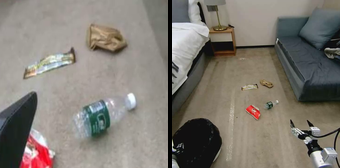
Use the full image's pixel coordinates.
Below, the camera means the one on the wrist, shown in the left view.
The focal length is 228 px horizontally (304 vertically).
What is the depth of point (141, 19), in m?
1.00
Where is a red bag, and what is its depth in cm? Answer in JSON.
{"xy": [35, 163], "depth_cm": 52.4}
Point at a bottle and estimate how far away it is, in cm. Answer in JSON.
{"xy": [101, 117], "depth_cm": 56.6}
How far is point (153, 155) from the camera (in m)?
0.53
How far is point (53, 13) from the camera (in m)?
1.25
